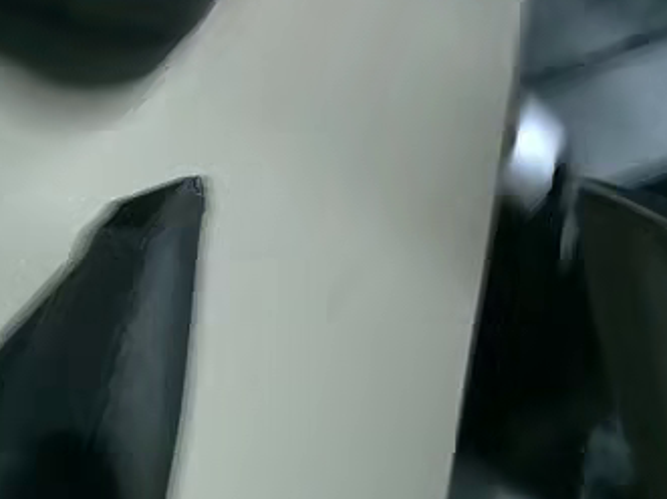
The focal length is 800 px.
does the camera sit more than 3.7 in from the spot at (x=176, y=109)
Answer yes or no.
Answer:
Yes
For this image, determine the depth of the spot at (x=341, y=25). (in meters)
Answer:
0.264
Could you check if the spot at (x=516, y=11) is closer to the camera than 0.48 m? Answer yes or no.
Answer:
Yes
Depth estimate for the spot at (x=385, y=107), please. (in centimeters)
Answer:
26.2
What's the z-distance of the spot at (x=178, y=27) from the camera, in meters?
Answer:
0.202
